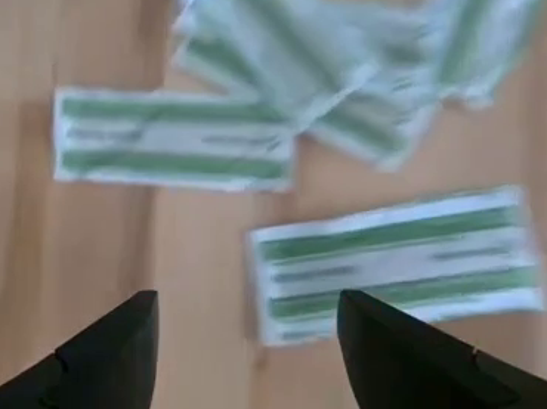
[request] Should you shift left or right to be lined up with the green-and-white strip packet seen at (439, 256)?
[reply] I'm going with right.
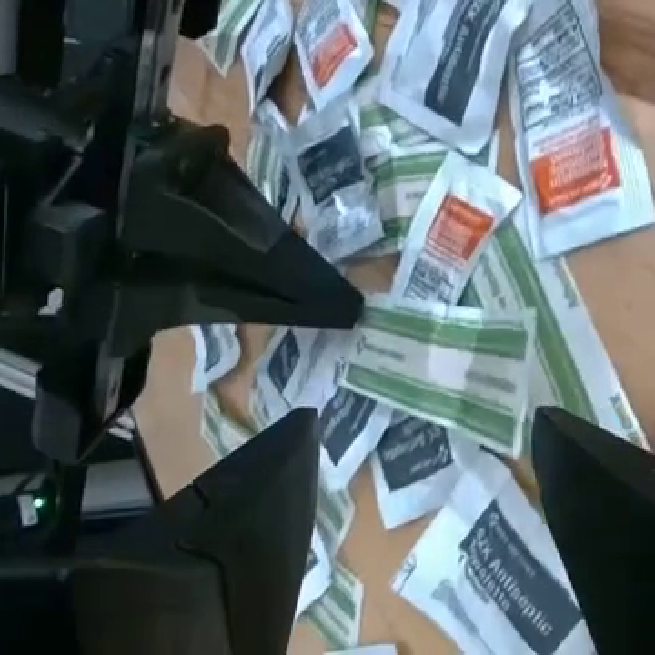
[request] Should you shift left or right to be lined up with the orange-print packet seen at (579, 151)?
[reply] I'm going with right.
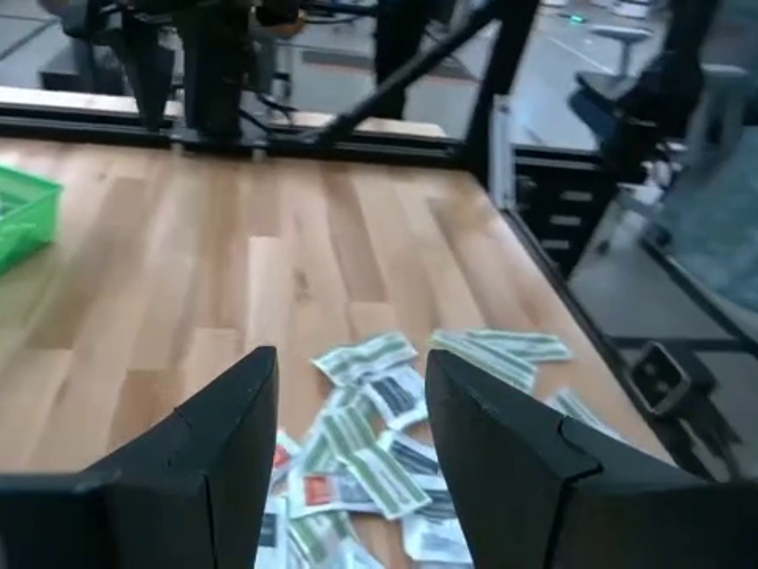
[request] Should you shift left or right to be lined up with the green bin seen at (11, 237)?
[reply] I'm going with left.
